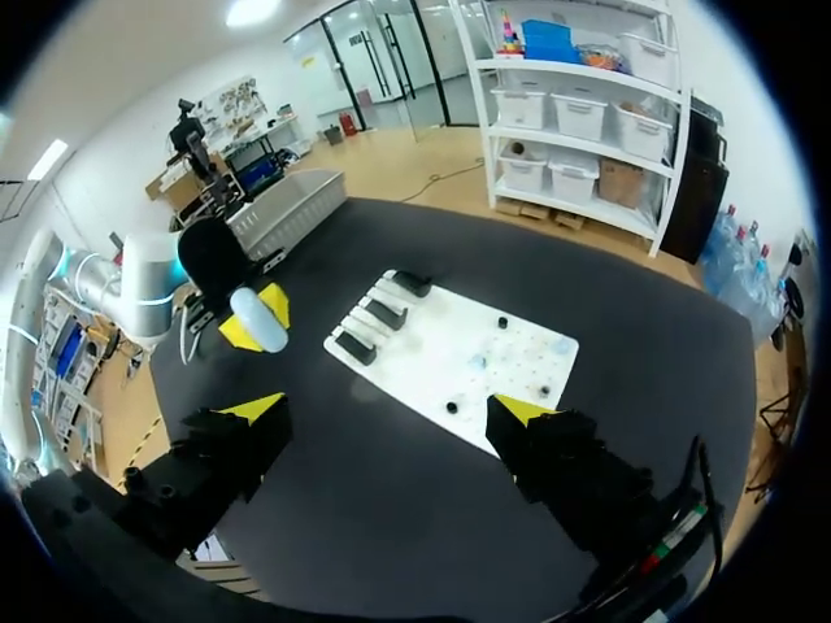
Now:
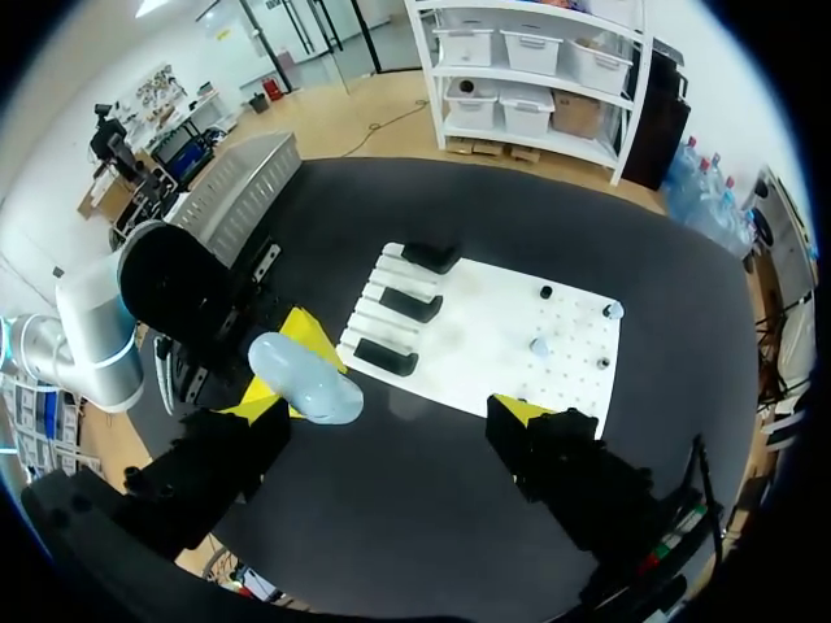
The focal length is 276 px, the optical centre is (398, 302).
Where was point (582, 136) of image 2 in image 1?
[624, 206]
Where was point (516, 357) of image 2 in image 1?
[462, 370]
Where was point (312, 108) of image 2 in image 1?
[382, 149]
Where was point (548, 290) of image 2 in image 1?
[504, 321]
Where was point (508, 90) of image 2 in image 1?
[557, 154]
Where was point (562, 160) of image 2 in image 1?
[604, 229]
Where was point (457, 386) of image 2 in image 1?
[405, 381]
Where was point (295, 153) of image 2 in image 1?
[342, 189]
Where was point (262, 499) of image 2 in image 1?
hidden
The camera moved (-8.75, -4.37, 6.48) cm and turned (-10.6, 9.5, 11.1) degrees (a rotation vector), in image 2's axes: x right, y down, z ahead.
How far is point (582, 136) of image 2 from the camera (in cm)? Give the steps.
Same point in image 1: (624, 206)
Lens distortion: too large to triangulate
Estimated depth ≈ 113.4 cm
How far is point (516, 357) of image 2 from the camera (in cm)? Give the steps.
Same point in image 1: (462, 370)
Lens distortion: too large to triangulate
Estimated depth ≈ 24.8 cm
